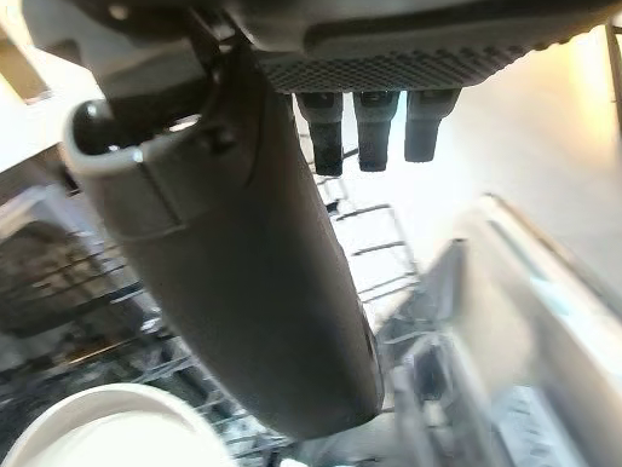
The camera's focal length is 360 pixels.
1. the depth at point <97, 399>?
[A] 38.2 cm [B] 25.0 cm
B
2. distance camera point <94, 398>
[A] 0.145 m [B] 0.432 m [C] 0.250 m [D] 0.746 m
C
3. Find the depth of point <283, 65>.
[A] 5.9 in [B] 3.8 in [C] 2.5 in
C
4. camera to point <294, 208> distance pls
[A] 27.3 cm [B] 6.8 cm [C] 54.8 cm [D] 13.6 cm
B
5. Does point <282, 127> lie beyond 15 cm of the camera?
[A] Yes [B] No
B
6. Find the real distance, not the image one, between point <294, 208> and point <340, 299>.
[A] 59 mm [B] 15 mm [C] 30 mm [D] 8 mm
C
